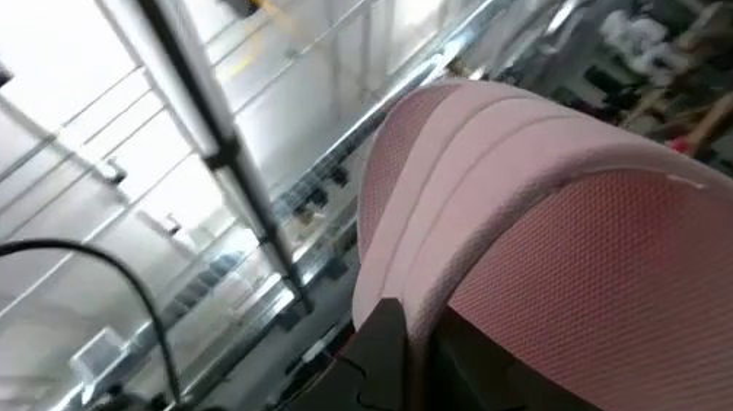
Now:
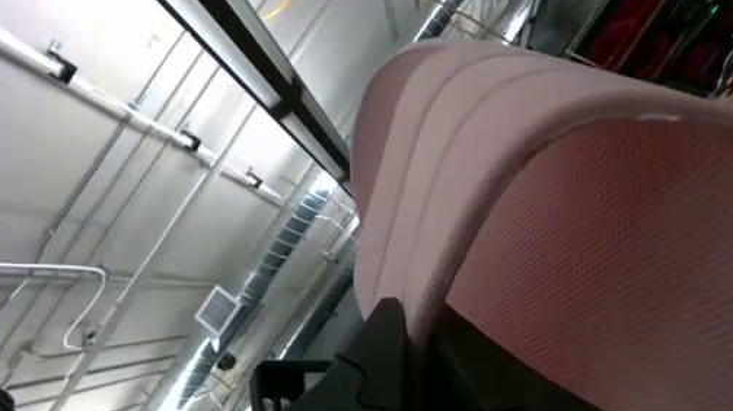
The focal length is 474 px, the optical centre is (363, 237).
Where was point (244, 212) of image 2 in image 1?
[153, 256]
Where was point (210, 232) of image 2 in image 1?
[112, 270]
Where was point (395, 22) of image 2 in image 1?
[339, 107]
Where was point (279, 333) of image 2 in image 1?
[162, 391]
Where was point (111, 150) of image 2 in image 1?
[24, 166]
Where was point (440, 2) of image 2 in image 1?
[381, 101]
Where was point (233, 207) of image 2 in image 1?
[143, 250]
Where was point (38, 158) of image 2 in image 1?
out of view
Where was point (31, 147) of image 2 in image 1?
out of view
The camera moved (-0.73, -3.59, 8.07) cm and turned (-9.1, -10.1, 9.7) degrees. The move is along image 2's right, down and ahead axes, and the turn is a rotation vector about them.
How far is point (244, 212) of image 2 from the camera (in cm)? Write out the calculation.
In image 1: (153, 256)
Lens distortion: small
Without the rotation = (153, 256) rotated by (9.1, 10.1, -9.7) degrees = (246, 208)
Disparity in y = 208 - 212 = -4 px, too small to triangulate
Depth by eye: about 391.3 cm
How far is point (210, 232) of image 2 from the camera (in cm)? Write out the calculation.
In image 1: (112, 270)
Lens distortion: small
Without the rotation = (112, 270) rotated by (9.1, 10.1, -9.7) degrees = (214, 227)
Disparity in y = 227 - 232 = -5 px, too small to triangulate
Depth by eye: about 368.6 cm
